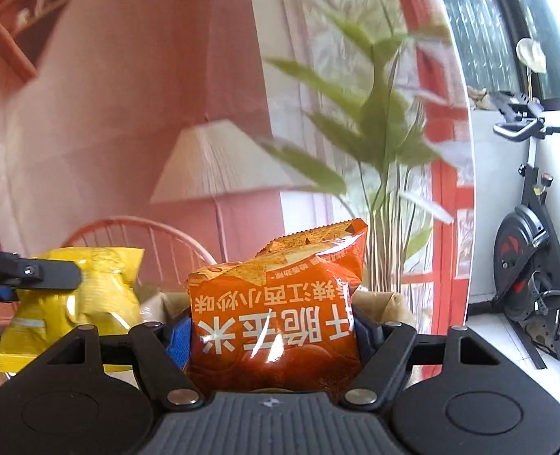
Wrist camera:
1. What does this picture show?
It shows black gripper jaws at a shiny orange-brown packet, with a yellow packet off to the left and a lamp and a leafy plant behind.
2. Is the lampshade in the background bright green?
No, it's a pale cream or beige.
3. Of the spot at (x=93, y=304) and the khaki fabric bin at (x=387, y=304), which lies nearer to the camera?
Weighing the spot at (x=93, y=304) against the khaki fabric bin at (x=387, y=304) for camera distance, the nearer is the spot at (x=93, y=304).
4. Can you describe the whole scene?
A shiny orange-brown packet sits between black gripper jaws in the foreground, in front of a beige container, and a yellow packet is beside another dark device on the left. Behind them are a pale lampshade, a curved reddish chair back and a tall green plant against a pinkish backdrop. On the right, what looks like an exercise machine stands on a light tiled floor.
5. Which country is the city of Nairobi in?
Nairobi is in Kenya.
6. What's the depth of the yellow snack bag at (x=79, y=294) in this frame?
Looking through the camera, the yellow snack bag at (x=79, y=294) is about 16.4 centimeters away.
